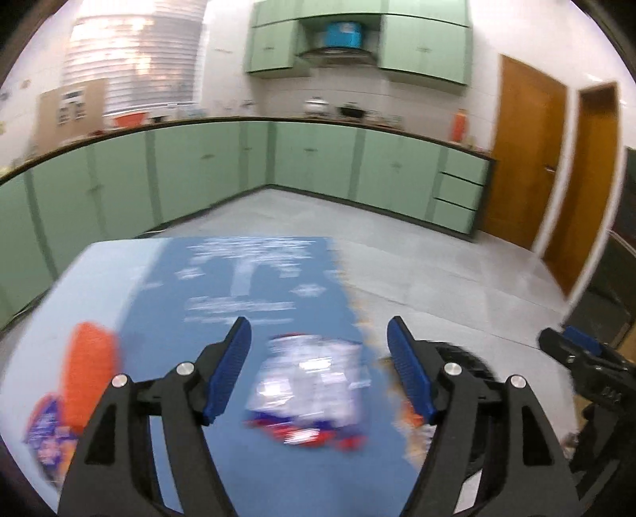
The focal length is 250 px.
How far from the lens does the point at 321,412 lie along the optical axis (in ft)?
0.585

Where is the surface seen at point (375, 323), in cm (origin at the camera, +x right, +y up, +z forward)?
(23.6, -26.6, 100.9)

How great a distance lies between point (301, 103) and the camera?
8.127 feet

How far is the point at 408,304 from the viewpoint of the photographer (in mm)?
1132

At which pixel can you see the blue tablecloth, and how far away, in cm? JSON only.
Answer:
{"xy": [254, 302], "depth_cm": 30.6}

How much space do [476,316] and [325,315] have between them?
1.146m

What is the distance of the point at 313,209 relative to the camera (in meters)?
2.119

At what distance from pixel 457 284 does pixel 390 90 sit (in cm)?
205.7

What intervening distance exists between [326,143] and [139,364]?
2253 millimetres

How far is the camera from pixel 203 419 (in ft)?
0.182

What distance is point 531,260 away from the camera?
70.84 inches

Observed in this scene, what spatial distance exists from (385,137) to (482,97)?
4.094 feet

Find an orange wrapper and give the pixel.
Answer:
[86, 370]

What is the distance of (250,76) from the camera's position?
221.8 centimetres

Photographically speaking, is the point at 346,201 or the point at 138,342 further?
the point at 346,201

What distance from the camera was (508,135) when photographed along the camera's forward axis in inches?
66.48

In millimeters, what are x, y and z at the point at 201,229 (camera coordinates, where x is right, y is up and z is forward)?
(-860, 234, 1616)

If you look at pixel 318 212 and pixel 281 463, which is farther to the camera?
pixel 318 212

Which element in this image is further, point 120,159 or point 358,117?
point 358,117
